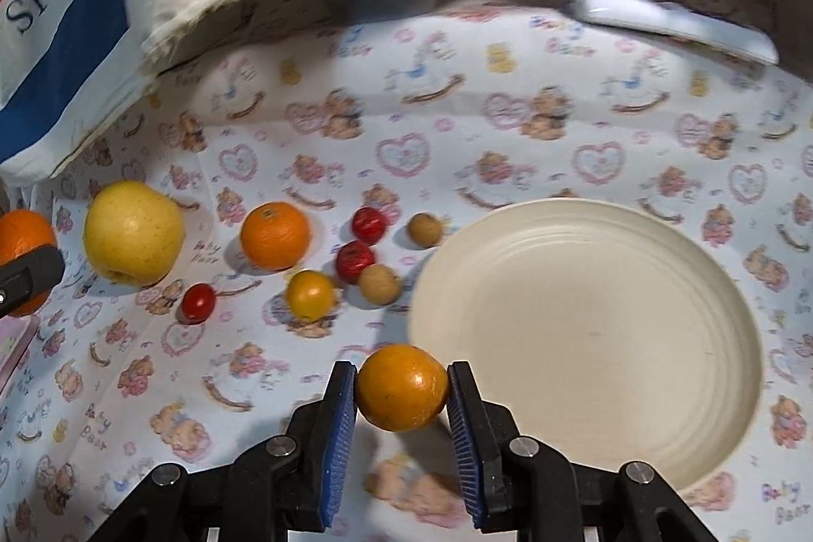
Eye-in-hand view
<question>Would a stick that only spans the distance from the camera to the tomato near (354, 255) be long enough to touch the orange near (399, 383) from the camera?</question>
<answer>Yes.</answer>
<question>Starting from the middle of the photo, should the arm slide right or left to avoid the plate near (617, 343)?</question>
<answer>Left.</answer>
<question>If this photo were converted to a disparity image with closer points shown lighter, which would be lighter, the tomato near (354, 255) or the orange near (399, 383)?</question>
<answer>The orange.</answer>
